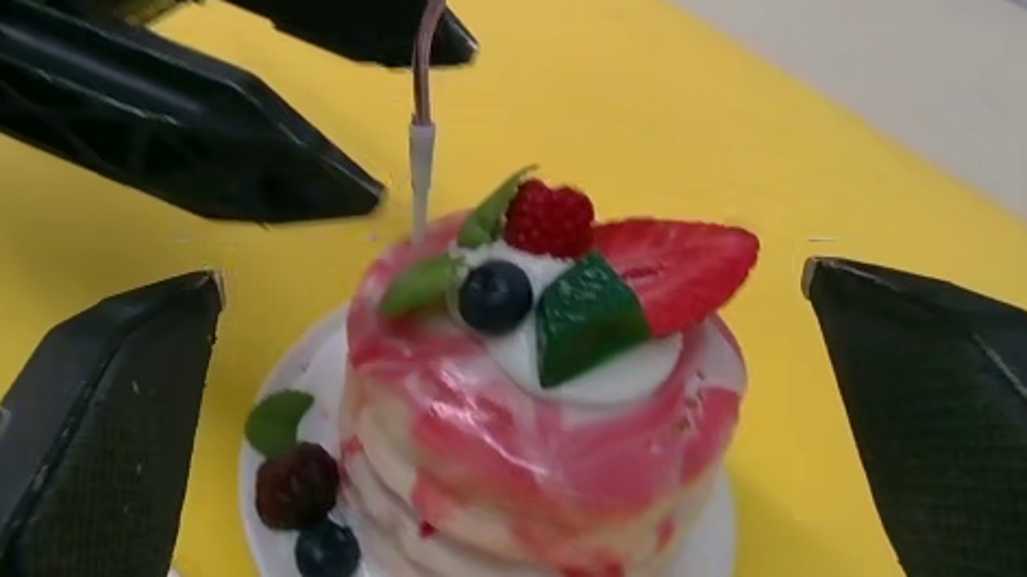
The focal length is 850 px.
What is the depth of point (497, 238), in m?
0.175
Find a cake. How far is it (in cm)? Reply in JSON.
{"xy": [545, 371], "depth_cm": 15.4}
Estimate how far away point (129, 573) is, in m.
0.074
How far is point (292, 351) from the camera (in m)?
0.227
